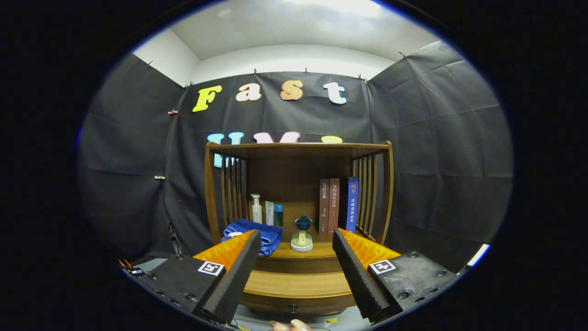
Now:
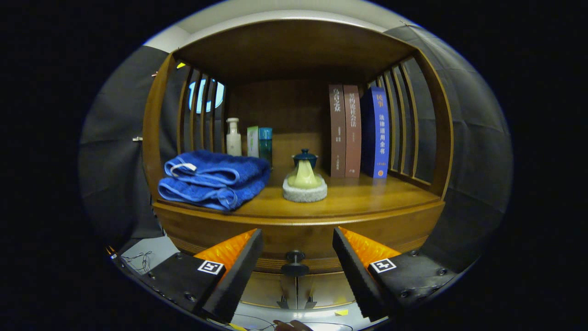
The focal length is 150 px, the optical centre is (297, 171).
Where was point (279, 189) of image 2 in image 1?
[288, 244]
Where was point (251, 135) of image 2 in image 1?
[269, 207]
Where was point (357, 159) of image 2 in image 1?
[335, 225]
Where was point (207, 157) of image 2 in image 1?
[245, 225]
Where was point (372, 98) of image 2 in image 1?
[348, 187]
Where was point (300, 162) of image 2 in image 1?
[300, 231]
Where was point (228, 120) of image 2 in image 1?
[253, 196]
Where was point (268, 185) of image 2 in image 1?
[282, 241]
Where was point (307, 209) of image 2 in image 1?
[301, 256]
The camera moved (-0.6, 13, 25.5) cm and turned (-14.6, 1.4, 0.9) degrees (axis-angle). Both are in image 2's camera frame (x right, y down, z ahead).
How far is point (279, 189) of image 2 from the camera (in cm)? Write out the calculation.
Match in image 1: (288, 244)
Lens distortion: too large to triangulate
Depth ≈ 27.7 cm
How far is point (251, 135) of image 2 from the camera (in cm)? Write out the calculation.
Match in image 1: (269, 207)
Lens distortion: too large to triangulate
Depth ≈ 40.5 cm
